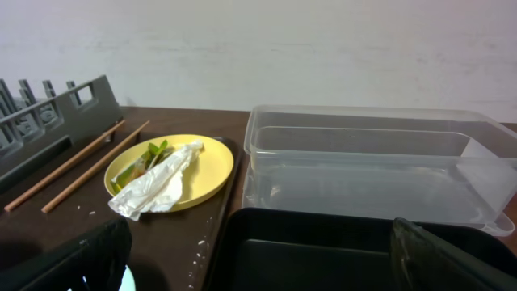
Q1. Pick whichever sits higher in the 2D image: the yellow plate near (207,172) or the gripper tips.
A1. The yellow plate near (207,172)

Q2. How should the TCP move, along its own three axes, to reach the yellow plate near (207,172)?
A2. Left by 0.076 meters, down by 0.133 meters, forward by 0.271 meters

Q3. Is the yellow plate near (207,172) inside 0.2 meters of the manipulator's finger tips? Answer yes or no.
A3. No

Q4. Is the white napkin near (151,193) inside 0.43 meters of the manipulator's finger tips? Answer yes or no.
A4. Yes

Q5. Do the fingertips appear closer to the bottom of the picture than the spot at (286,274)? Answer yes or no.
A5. No

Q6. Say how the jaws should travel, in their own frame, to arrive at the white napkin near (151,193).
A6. Left by 0.130 meters, down by 0.117 meters, forward by 0.195 meters

